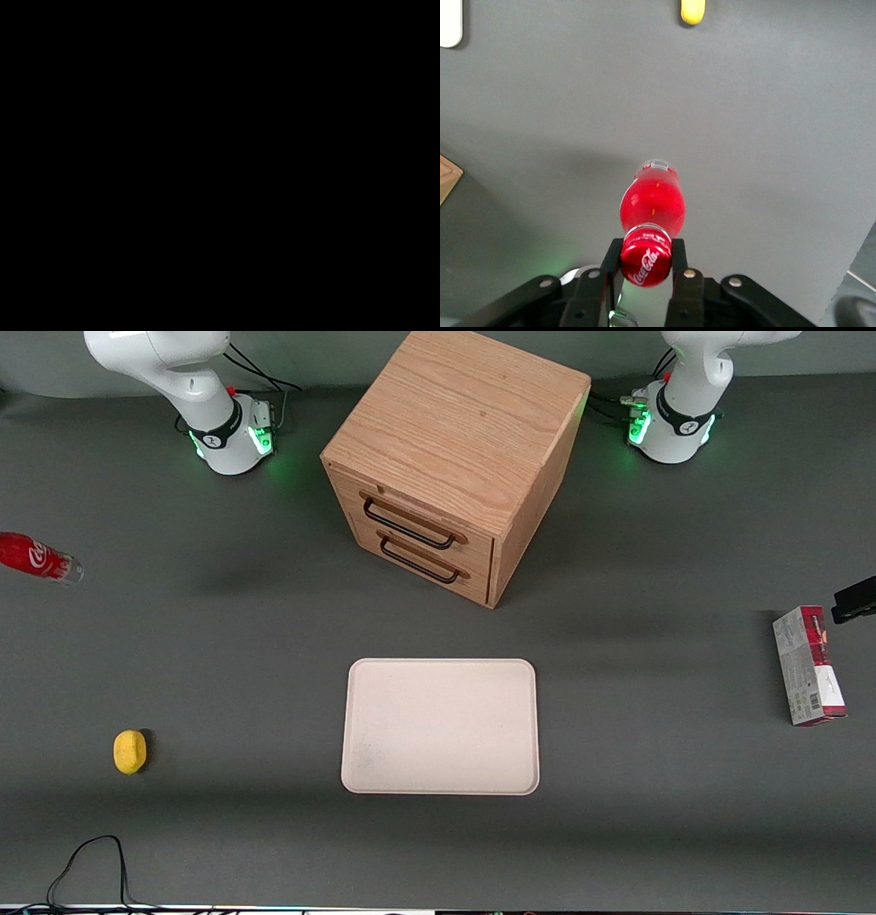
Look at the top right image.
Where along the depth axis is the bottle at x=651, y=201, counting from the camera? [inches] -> Around 6.7 in.
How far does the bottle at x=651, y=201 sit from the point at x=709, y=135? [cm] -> Around 42.5 cm.
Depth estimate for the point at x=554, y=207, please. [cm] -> Around 62.0 cm.
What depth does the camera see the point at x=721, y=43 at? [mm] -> Around 514 mm.
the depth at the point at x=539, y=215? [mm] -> Around 625 mm.
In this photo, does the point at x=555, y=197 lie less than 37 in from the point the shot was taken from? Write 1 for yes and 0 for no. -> 1
